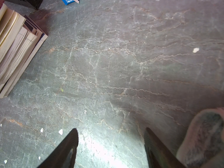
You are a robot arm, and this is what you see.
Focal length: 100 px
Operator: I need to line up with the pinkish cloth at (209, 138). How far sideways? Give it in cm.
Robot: right 10.8
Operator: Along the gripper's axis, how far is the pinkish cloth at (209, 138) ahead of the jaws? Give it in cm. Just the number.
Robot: 0.8
